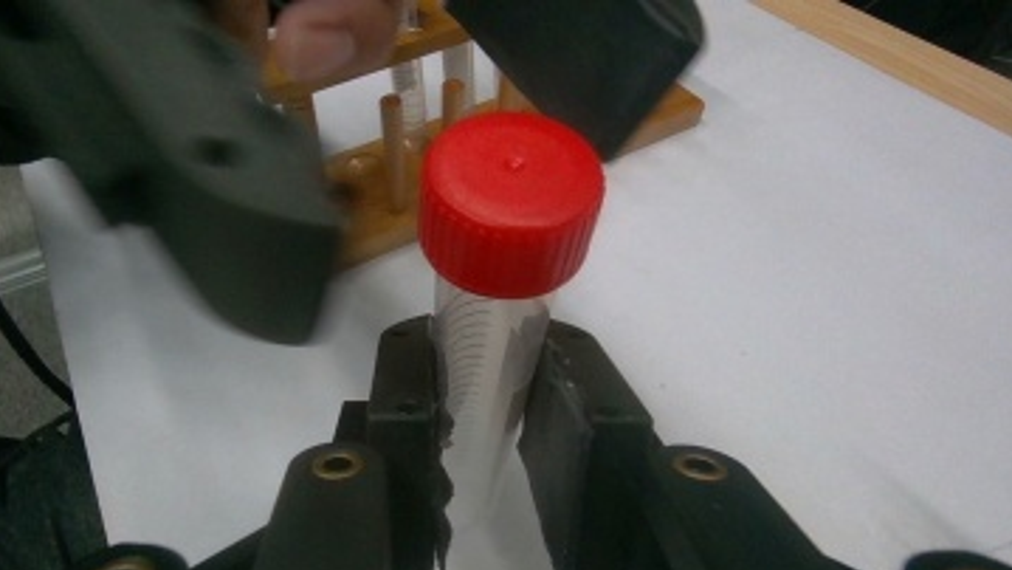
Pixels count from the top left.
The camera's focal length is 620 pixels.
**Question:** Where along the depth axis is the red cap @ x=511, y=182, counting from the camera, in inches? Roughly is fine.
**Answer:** Roughly 2 in from the viewpoint.

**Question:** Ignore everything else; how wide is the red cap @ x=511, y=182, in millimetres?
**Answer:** Around 16 mm, I'd say.

